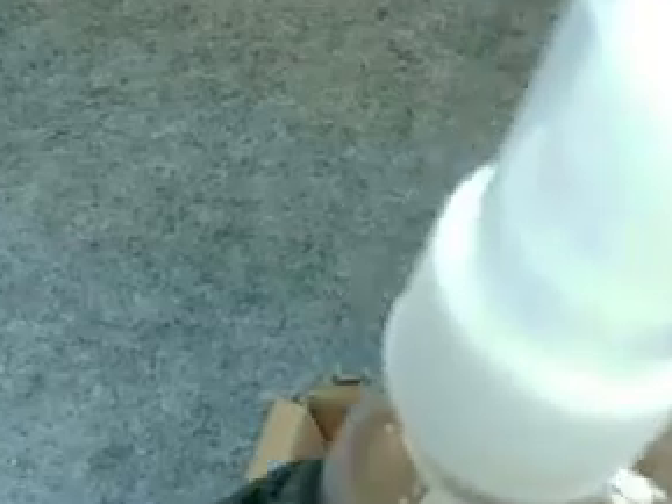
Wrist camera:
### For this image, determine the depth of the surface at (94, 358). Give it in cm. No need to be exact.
23

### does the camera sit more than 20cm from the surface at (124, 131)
yes

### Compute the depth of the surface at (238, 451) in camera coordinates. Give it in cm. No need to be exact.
21

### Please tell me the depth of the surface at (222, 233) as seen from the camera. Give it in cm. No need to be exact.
25

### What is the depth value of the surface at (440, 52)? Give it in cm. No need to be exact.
28

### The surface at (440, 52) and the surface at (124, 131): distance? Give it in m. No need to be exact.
0.08

